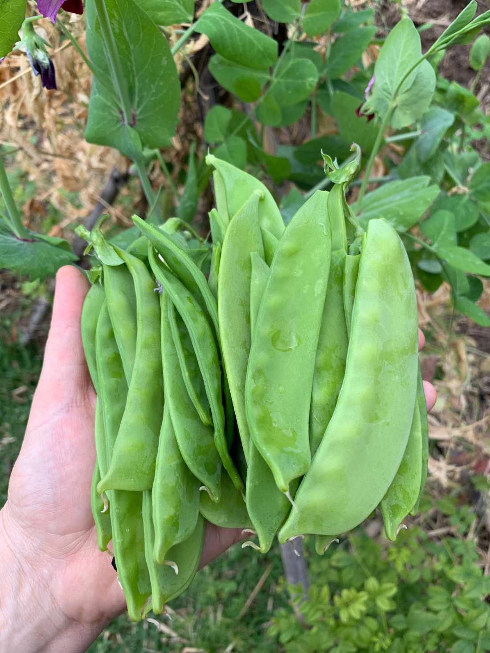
Q1. Do you know how wide the pile of snow pea pods is? Answer in centimeters. Digits only.
A1. 16.4

Q2. Tell me the distance between the camera and the curved pea pod at (x=365, y=396). Answer in centimeters. Digits only.
A2. 26.4

Q3. Which is closer to the camera if you compare the pile of snow pea pods and the broad oval leaf at (x=398, y=202)?
A3. pile of snow pea pods

Q4. how long the broad oval leaf at (x=398, y=202) in real life
Answer in centimeters. Digits only.
A4. 4.6

Q5. width check, the curved pea pod at (x=365, y=396) vs 1 centimetre: is it wider
True or false?
A5. true

Q6. Would the broad oval leaf at (x=398, y=202) go between two walls 3.9 centimetres apart? True or false?
A6. true

Q7. Please give distance of the pile of snow pea pods at (x=249, y=381) from the broad oval leaf at (x=398, y=202). Answer in centimeters. Digits only.
A7. 15.0

